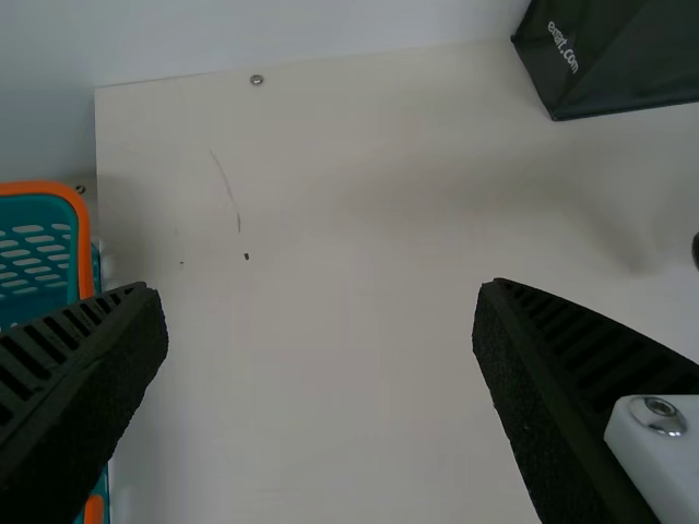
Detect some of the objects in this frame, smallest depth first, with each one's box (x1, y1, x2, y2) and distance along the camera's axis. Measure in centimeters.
- teal plastic basket: [0, 193, 109, 524], 40.1 cm
- black fabric box: [512, 0, 699, 120], 42.3 cm

